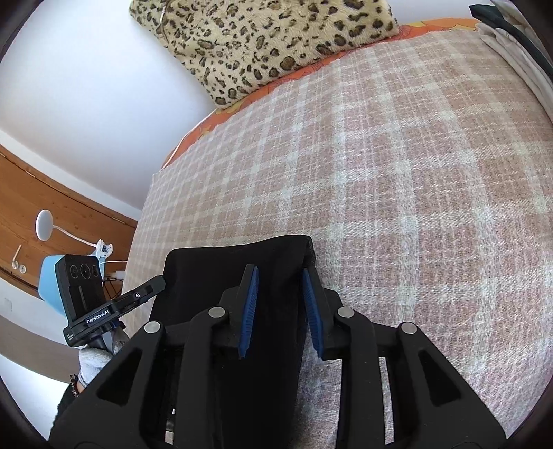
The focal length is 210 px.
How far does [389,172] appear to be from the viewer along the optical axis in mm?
121

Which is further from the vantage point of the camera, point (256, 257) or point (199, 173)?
point (199, 173)

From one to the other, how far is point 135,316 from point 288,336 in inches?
14.02

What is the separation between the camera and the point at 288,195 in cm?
17.1

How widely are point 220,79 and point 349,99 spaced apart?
271mm

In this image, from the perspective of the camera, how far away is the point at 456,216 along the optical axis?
0.084m

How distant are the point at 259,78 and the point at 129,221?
1692 millimetres

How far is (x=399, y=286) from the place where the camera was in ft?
0.307

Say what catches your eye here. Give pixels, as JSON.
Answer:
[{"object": "white lamp", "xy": [45, 225]}]

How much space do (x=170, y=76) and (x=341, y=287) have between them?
562mm

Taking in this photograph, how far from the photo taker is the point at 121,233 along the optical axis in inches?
54.50

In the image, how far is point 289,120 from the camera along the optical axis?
0.705 feet

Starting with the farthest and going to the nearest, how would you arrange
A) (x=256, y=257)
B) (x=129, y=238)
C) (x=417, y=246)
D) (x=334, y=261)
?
(x=129, y=238)
(x=256, y=257)
(x=334, y=261)
(x=417, y=246)

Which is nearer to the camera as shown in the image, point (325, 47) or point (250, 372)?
point (250, 372)

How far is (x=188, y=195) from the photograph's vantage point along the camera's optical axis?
1.011 feet

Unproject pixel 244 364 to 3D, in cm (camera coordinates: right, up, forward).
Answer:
(-2.2, -9.7, 11.5)

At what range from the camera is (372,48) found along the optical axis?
0.178 m

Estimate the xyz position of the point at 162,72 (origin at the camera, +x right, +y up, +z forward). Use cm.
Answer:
(-28.3, 35.9, 37.7)
